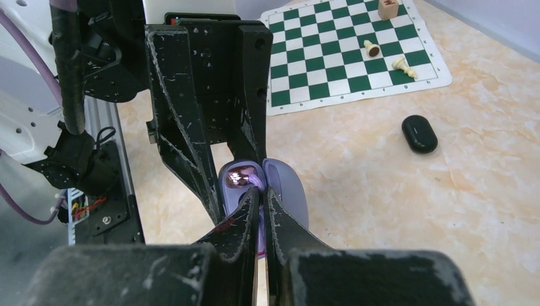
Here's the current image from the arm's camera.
Q: i wonder if the black case near (419, 134) is wider than 2 cm
Return a boolean.
A: True
Q: How long is the black case near (419, 134) from one end to the other? Reply in plain English.
A: The actual length of the black case near (419, 134) is close to 6.4 cm.
